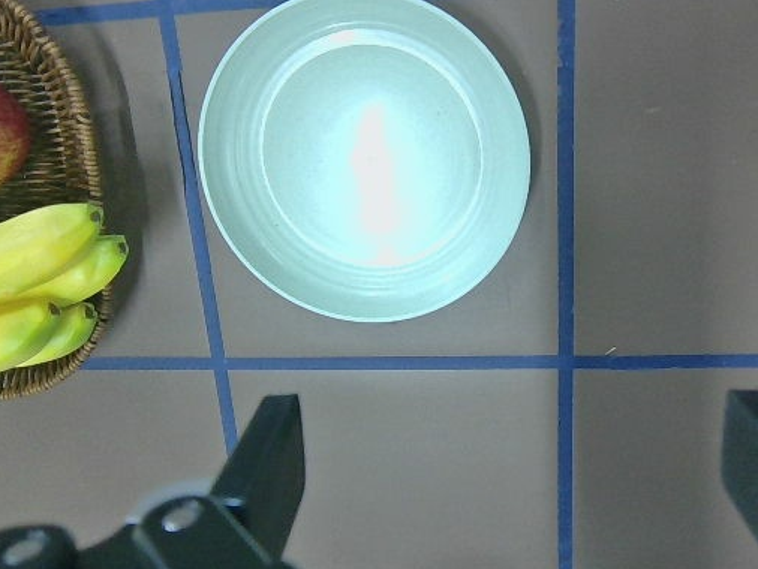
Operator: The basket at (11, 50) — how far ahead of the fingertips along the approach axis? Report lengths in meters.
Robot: 0.286 meters
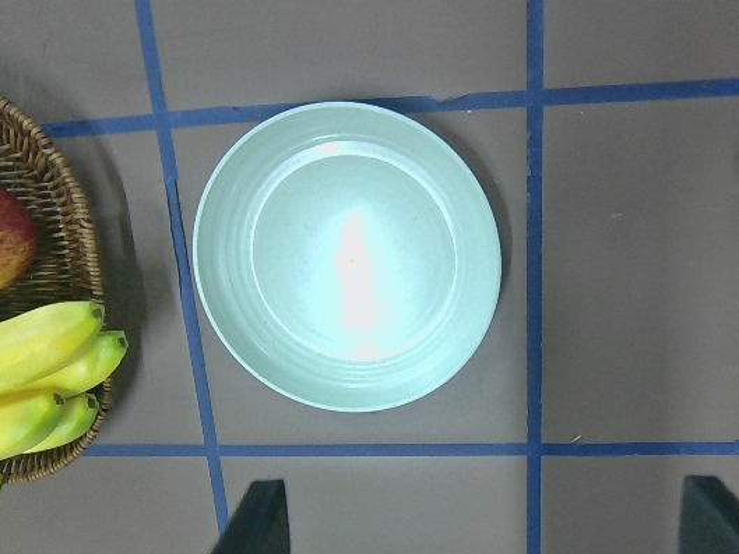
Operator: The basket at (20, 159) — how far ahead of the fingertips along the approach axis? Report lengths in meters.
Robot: 0.289 meters
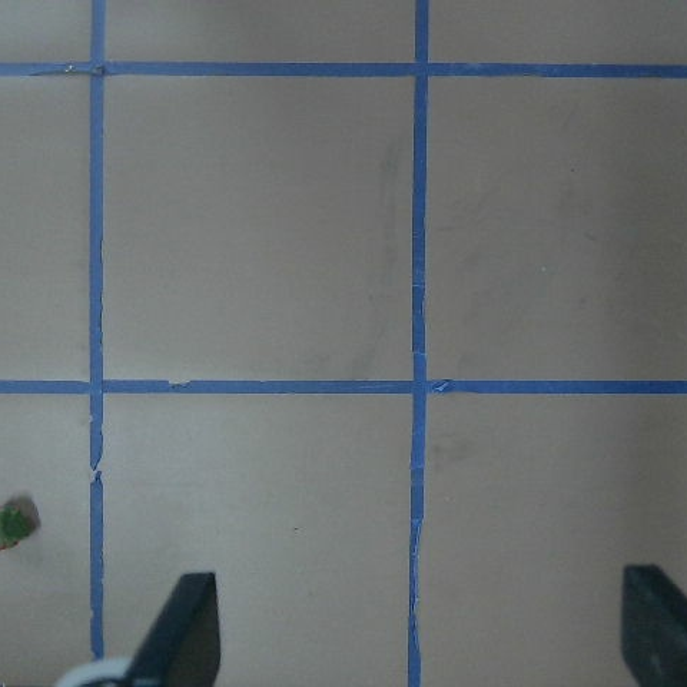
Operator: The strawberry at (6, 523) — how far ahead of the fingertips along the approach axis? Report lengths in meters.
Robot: 0.308 meters
